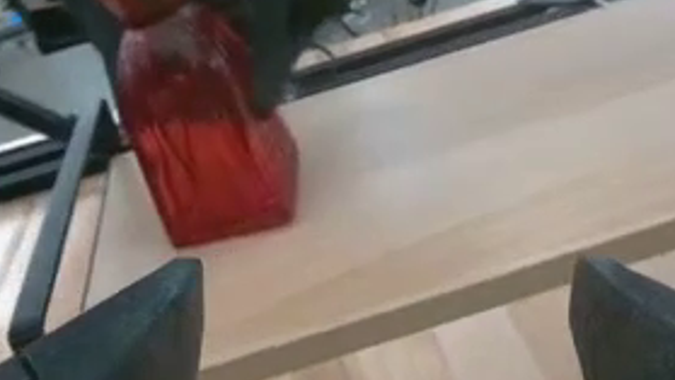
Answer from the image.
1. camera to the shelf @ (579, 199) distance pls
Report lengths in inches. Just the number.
10.8
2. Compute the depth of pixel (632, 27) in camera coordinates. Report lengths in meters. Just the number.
0.393
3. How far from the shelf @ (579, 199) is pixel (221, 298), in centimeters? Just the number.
12.9
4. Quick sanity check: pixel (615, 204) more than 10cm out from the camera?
yes
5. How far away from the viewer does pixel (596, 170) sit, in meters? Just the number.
0.289
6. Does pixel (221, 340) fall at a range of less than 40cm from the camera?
yes
